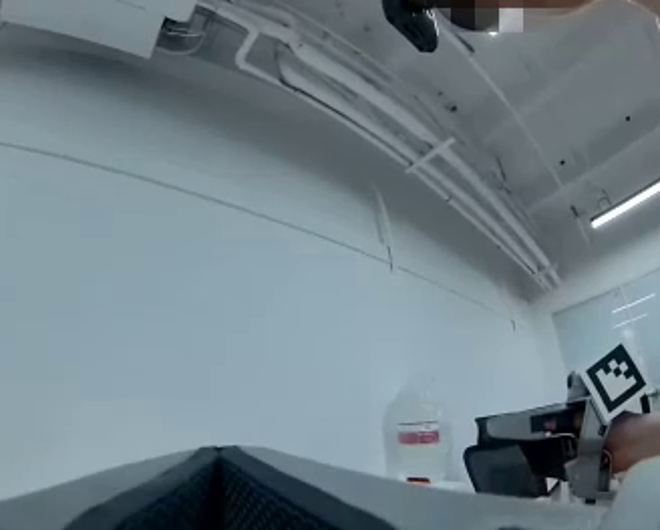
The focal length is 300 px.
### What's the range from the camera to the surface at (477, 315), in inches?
116.9 inches.

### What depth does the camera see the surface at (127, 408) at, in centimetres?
73.5 centimetres.

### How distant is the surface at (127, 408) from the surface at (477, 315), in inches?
118.7 inches.

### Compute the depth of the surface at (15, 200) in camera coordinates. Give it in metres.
0.710 metres.

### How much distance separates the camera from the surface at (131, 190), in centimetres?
108.3 centimetres.

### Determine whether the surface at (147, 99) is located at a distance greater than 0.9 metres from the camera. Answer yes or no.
Yes.

